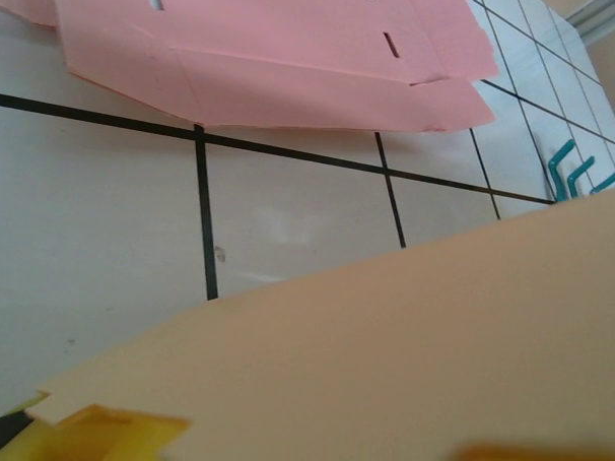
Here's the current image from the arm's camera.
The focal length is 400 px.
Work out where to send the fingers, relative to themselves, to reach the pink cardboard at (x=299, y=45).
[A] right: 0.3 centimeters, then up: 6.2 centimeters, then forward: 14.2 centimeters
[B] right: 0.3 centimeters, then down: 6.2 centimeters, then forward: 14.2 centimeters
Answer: A
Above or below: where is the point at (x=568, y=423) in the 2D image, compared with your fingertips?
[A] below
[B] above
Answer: A
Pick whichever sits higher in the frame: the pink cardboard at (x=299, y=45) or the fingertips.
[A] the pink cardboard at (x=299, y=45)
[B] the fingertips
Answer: A
